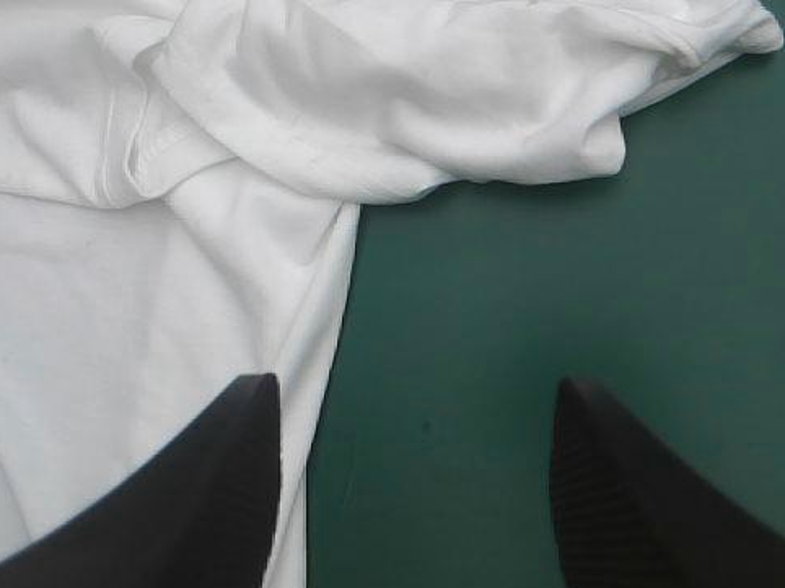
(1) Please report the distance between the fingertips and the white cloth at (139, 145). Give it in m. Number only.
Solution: 0.306
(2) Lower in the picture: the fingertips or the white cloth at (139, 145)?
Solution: the fingertips
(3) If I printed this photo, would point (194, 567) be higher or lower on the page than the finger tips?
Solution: lower
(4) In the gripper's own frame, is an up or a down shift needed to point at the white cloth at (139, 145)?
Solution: down
